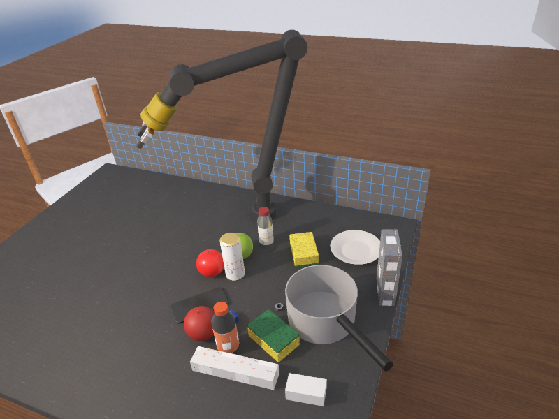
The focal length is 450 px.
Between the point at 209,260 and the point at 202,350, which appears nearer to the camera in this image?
the point at 202,350

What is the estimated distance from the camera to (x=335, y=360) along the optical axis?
1.018 metres

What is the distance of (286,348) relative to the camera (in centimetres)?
101.8

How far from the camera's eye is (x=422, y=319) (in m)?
1.928

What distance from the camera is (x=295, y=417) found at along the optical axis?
3.007ft

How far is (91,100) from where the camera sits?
6.936 ft

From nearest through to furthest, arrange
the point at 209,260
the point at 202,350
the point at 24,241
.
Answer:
the point at 202,350 < the point at 209,260 < the point at 24,241

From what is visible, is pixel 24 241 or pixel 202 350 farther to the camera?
pixel 24 241

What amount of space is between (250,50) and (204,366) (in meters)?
0.765

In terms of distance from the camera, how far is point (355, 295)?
1074 millimetres

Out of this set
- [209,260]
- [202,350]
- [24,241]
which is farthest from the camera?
[24,241]

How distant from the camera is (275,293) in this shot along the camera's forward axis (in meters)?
1.190

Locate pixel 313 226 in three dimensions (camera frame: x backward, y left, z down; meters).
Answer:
(-1.404, -0.106, 0.053)

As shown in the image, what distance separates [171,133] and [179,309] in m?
0.760

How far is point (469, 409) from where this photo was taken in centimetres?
160.1

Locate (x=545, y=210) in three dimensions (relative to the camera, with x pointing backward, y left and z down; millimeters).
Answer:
(-2471, -1457, 6)

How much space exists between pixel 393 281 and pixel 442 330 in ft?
3.123

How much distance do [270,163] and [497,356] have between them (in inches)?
47.88

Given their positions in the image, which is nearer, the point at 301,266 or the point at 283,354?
the point at 283,354

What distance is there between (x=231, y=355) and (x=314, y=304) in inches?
10.18

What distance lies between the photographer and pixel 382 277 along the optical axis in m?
1.078

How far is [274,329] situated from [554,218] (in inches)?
79.71

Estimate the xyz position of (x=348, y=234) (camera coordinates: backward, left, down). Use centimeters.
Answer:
(-134.3, -20.5, 7.4)
